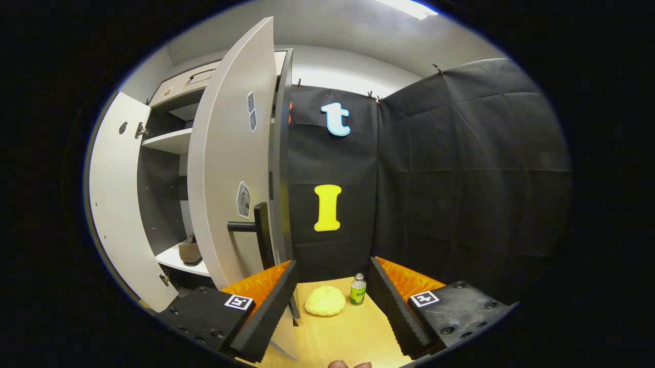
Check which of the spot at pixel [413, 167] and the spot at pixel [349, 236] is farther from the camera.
the spot at pixel [349, 236]
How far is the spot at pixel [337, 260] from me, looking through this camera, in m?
1.090 m
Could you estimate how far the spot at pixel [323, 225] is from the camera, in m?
1.046 m
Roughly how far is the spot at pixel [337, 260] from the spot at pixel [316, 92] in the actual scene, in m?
1.417 m
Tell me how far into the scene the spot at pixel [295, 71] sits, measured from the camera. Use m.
0.954 m
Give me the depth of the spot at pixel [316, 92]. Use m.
1.008 m
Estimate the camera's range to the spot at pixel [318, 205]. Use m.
1.033 m
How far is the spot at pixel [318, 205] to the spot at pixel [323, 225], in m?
0.151 m
